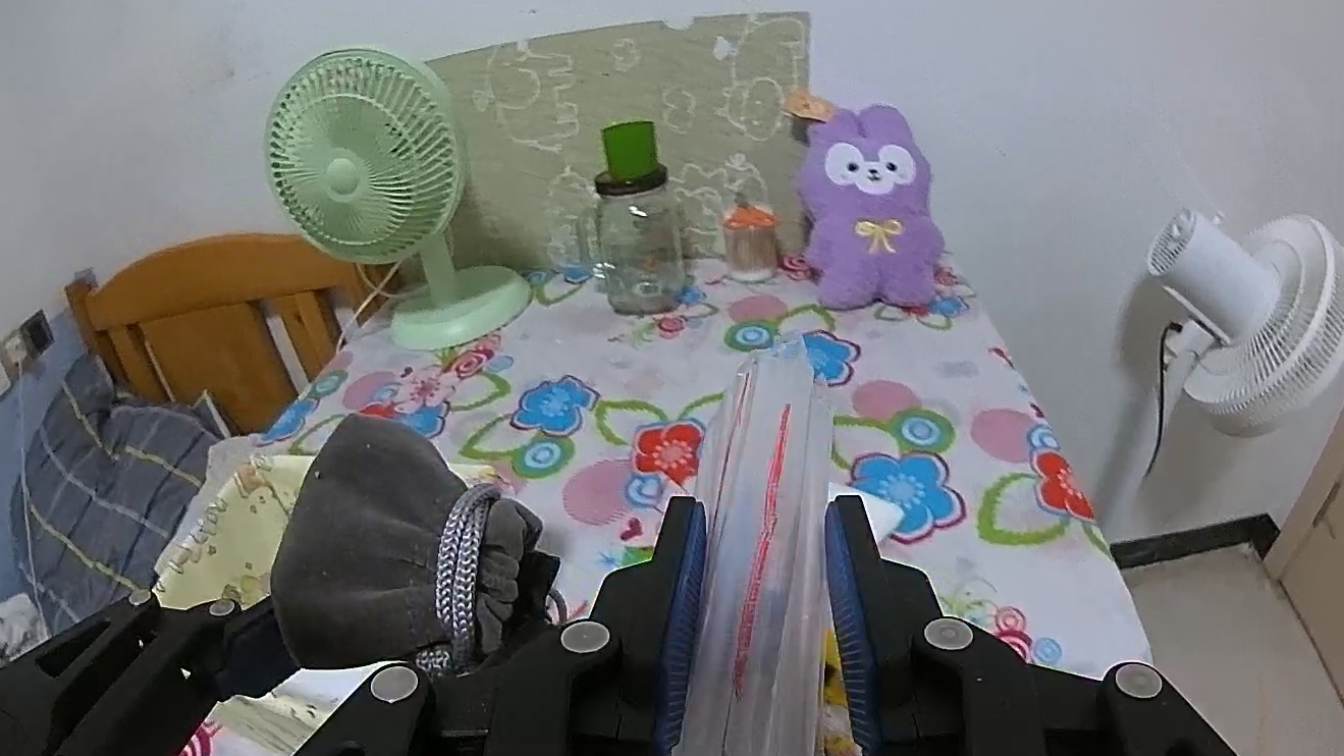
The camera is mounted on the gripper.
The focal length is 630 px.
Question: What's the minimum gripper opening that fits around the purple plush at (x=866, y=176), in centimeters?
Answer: 12

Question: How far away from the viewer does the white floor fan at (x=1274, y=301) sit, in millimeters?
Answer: 536

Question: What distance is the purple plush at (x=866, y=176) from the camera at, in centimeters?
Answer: 59

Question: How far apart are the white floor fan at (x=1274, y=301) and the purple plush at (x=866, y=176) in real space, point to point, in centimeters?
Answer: 49

